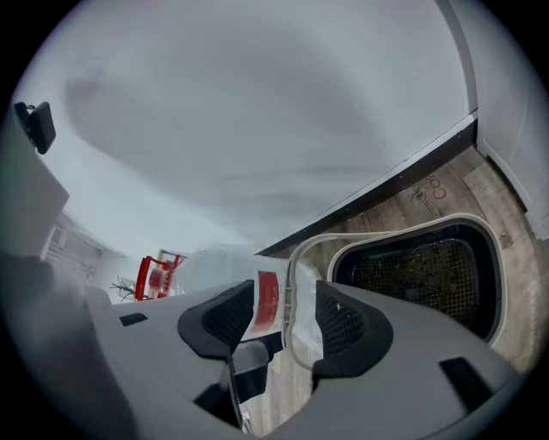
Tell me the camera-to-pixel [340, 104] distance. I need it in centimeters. 14.0 centimetres
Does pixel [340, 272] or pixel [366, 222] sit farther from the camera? Pixel [366, 222]
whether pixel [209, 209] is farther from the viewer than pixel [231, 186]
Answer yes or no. Yes
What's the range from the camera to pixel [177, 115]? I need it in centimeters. 15.1 centimetres
